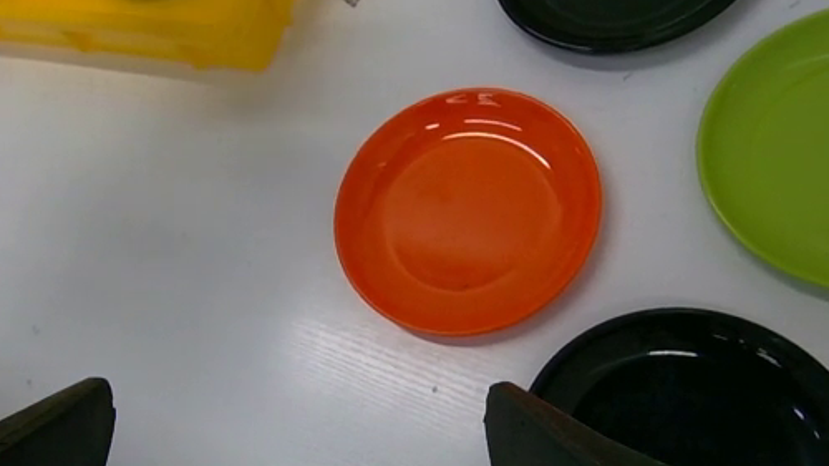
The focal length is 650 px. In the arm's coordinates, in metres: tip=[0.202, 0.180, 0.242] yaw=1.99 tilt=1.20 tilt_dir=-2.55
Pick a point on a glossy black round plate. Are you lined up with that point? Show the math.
Glossy black round plate: pixel (705, 417)
Spot straight below the gripper: (484, 461)
Offset right in the picture ≈ 0.106 m
Offset up in the picture ≈ 0.017 m
Picture right, in the arm's axes = (cos(yaw), sin(yaw)) = (cos(1.99), sin(1.99)) = (-0.407, 0.913)
Picture up, in the arm's axes = (-sin(yaw), cos(yaw)) = (-0.913, -0.407)
Move = offset right × picture right + offset up × picture up = 0.106 × (-0.407, 0.913) + 0.017 × (-0.913, -0.407) = (-0.059, 0.090) m
New position = tip + move = (0.202, 0.180) + (-0.059, 0.090) = (0.143, 0.270) m
Distance to move = √((-0.059)² + 0.090²) = 0.108 m
Lined up (within 0.02 m)? 0.108 ≥ 0.02, so no
